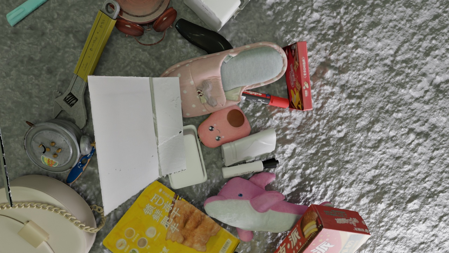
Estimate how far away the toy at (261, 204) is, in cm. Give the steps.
Endpoints: (231, 178), (285, 231)
Physical size ~ 16.1 cm
Size in pixels = sqrt((285 - 231)**2 + (231 - 178)**2) = 76 px
Focal length ~ 320 px
Distance from the camera = focal length * physical size / size in pixels = 320 * 16.1 / 76 = 67.8 cm
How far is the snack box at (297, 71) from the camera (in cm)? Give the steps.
Endpoints: (294, 42), (301, 110)
Physical size ~ 13.9 cm
Size in pixels = sqrt((301 - 294)**2 + (110 - 42)**2) = 68 px
Distance from the camera = focal length * physical size / size in pixels = 320 * 13.9 / 68 = 65.4 cm
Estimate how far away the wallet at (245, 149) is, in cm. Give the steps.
Endpoints: (222, 157), (276, 138)
Physical size ~ 11.9 cm
Size in pixels = sqrt((276 - 222)**2 + (157 - 138)**2) = 57 px
Distance from the camera = focal length * physical size / size in pixels = 320 * 11.9 / 57 = 66.8 cm
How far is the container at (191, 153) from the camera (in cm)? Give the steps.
Endpoints: (183, 126), (196, 184)
Physical size ~ 12.3 cm
Size in pixels = sqrt((196 - 183)**2 + (184 - 126)**2) = 59 px
Distance from the camera = focal length * physical size / size in pixels = 320 * 12.3 / 59 = 66.7 cm
